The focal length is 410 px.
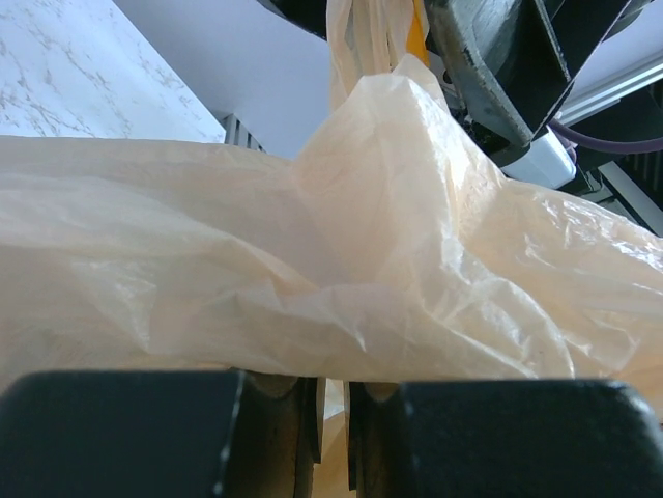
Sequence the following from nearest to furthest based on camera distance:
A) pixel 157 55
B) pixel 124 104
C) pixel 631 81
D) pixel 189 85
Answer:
pixel 124 104
pixel 157 55
pixel 189 85
pixel 631 81

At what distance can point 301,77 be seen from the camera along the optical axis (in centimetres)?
63.3

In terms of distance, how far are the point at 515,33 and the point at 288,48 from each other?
1.818 ft

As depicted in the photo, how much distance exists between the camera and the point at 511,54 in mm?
119

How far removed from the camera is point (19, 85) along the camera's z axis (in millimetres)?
308

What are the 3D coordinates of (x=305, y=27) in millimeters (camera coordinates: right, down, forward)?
(-14, -93, 168)

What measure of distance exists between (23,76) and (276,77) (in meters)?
0.371

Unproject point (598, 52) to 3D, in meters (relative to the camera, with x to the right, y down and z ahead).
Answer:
(0.427, -0.324, 0.656)

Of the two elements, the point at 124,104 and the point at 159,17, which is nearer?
the point at 124,104

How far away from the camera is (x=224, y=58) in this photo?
59.4 centimetres

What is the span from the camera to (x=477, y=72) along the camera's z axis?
0.322 feet

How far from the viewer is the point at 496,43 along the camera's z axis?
10.3 cm

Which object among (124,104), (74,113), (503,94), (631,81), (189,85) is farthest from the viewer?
(631,81)

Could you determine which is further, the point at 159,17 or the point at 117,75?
the point at 159,17

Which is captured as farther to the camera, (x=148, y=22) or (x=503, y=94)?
(x=148, y=22)

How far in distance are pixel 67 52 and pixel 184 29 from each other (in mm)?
226

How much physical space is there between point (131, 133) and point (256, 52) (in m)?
0.272

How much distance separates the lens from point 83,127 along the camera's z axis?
1.148 ft

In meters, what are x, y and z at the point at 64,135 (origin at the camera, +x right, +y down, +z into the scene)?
(-0.223, -0.094, 0.328)

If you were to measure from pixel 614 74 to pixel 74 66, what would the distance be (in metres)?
0.805

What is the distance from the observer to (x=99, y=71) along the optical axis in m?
0.402

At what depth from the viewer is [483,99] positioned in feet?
0.367

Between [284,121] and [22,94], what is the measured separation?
1.376 ft
